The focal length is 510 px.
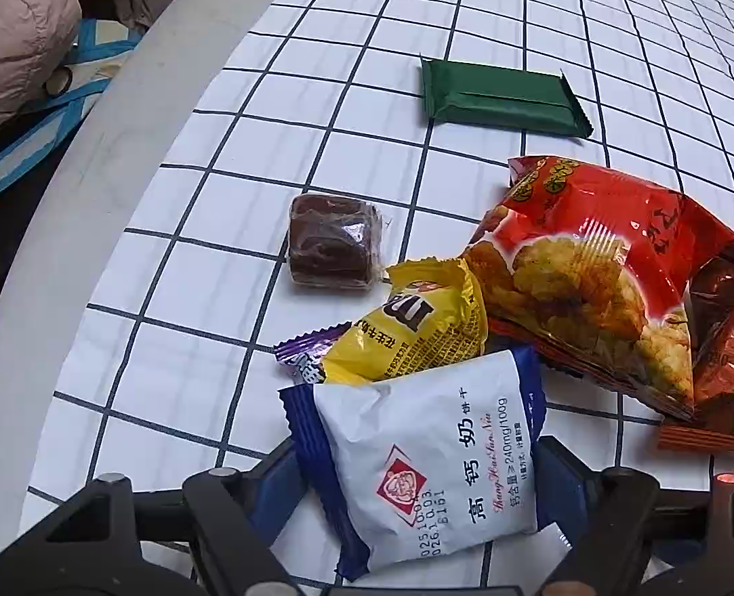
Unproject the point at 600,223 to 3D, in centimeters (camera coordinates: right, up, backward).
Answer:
(7.1, 2.4, -14.3)

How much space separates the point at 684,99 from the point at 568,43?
92 mm

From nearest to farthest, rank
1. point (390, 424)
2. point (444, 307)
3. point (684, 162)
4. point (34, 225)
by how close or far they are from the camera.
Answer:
point (390, 424) < point (444, 307) < point (34, 225) < point (684, 162)

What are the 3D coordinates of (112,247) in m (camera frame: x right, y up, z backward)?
(-0.112, 0.023, -0.203)

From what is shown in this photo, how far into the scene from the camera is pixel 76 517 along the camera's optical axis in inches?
2.95

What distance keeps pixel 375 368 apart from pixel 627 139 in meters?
0.21

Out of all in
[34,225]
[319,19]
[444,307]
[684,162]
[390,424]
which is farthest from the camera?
[319,19]

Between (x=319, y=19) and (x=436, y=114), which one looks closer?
(x=436, y=114)

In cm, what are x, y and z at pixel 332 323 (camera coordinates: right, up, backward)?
(-1.3, -0.9, -19.1)

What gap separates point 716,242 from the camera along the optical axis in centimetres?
15.9

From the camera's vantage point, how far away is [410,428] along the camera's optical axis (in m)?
0.13

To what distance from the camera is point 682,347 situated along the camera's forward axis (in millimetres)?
135

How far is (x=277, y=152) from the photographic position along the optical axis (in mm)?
231

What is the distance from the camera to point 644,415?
17.7cm

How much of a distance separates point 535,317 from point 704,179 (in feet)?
0.61

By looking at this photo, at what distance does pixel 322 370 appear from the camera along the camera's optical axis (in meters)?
0.15

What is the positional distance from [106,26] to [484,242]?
2.889 ft

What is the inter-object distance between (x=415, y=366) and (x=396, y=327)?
13 millimetres

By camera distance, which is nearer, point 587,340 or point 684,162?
point 587,340

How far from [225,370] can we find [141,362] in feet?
0.11

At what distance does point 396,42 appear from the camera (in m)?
0.28

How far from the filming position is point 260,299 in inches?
7.66

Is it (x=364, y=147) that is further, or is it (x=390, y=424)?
(x=364, y=147)
